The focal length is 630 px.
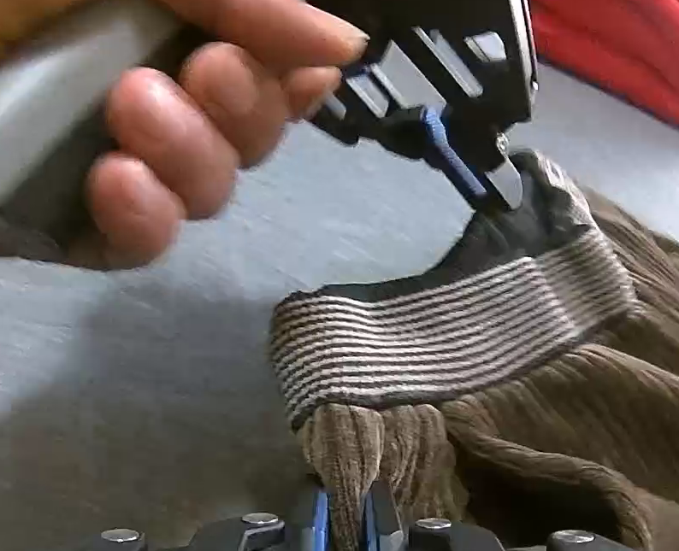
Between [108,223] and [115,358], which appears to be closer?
[108,223]

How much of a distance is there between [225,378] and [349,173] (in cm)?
23.3

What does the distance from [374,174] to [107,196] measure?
0.351m

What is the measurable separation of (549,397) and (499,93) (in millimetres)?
123

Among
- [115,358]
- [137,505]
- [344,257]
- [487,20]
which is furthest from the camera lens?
[344,257]

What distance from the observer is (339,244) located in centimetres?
39.6

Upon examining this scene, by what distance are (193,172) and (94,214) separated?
0.025 meters

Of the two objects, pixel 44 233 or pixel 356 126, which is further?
pixel 356 126

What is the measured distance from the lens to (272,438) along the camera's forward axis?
250mm

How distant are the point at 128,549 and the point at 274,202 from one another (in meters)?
0.347

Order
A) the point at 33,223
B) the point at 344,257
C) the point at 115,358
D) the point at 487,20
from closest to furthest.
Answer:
the point at 33,223 < the point at 487,20 < the point at 115,358 < the point at 344,257

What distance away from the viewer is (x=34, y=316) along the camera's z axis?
0.287 metres

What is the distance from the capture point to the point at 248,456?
0.240 metres

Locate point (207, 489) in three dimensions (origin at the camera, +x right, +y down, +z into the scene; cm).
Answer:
(-4.9, 7.9, 22.5)

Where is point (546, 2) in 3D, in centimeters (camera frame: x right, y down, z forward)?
(27.6, -37.5, 78.4)

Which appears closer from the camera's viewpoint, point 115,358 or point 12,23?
point 12,23

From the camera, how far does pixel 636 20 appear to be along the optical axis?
0.720m

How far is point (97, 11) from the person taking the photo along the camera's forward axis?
13.5 cm

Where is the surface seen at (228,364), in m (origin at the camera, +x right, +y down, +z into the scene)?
(-0.050, 0.039, 0.283)

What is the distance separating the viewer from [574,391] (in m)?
0.252

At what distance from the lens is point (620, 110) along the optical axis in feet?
2.479

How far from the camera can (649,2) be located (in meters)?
0.691

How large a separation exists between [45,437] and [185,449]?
0.190ft
